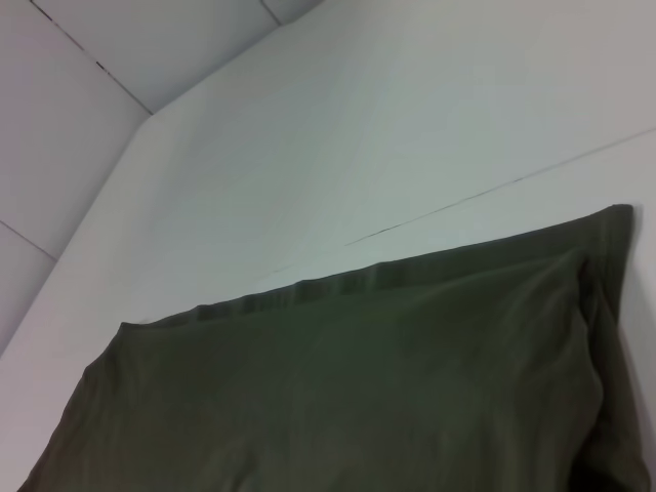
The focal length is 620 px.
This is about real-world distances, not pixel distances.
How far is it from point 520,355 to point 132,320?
49.5 cm

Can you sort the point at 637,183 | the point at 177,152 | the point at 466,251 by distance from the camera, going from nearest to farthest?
the point at 637,183
the point at 466,251
the point at 177,152

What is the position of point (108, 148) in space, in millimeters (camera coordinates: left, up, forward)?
(433, 192, 1199)

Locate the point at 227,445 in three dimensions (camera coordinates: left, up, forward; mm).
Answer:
(77, -141, 448)

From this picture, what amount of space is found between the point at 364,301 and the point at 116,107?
96.0 centimetres

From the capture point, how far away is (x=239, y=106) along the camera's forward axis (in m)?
0.933

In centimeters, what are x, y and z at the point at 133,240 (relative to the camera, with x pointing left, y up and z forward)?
(27.9, 1.1, 87.1)

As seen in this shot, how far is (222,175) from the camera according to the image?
798mm

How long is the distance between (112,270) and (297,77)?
36.5 cm

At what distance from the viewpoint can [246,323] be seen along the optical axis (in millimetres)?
533

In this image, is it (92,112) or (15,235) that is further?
(92,112)

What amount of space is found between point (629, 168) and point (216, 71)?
919mm

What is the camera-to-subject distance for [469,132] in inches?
19.60

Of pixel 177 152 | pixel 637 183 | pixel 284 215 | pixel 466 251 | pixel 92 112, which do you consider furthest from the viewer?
pixel 92 112

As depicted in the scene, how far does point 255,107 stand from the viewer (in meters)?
0.883

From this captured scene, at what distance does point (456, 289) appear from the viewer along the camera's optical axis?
39.1 cm

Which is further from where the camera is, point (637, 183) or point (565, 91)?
point (565, 91)

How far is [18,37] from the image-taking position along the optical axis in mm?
1097

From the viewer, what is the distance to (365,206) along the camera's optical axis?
0.530 metres

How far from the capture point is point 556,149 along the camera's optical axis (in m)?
0.420

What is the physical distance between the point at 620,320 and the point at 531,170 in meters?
0.142

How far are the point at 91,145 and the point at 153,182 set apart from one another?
27.4cm
